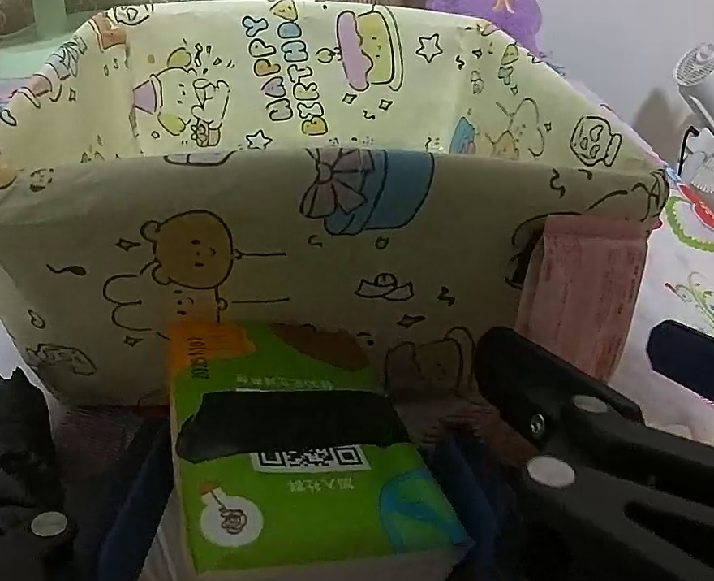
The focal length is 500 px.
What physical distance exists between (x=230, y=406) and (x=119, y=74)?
0.596ft

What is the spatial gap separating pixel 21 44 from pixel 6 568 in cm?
53.7

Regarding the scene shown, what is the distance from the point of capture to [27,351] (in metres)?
0.124

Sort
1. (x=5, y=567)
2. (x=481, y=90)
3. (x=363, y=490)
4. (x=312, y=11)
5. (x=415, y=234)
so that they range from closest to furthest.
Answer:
1. (x=5, y=567)
2. (x=363, y=490)
3. (x=415, y=234)
4. (x=312, y=11)
5. (x=481, y=90)

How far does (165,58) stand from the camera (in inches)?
8.11

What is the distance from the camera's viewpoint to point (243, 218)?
10.2 centimetres

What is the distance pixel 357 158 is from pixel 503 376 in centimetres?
5.8

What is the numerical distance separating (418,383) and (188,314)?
82 mm

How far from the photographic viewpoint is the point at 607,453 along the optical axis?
0.076 meters

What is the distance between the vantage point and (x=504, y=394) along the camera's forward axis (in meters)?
0.106

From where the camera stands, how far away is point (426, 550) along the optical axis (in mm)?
80

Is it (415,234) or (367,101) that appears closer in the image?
(415,234)

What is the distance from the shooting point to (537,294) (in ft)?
0.414

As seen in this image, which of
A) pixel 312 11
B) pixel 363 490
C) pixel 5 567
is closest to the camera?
pixel 5 567

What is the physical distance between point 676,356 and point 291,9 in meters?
0.215

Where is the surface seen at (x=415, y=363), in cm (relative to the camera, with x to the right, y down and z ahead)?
(1.9, 2.3, 15.7)

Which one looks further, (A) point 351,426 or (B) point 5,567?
(A) point 351,426

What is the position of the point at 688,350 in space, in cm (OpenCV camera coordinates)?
(11.3, 2.0, 14.2)

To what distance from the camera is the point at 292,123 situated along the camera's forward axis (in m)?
0.242

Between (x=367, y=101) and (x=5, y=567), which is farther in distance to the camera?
(x=367, y=101)

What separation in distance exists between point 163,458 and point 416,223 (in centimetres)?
7.7

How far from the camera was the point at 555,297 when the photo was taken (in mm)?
126

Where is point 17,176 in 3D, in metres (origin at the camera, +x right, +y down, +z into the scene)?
(-0.072, -0.025, 0.087)
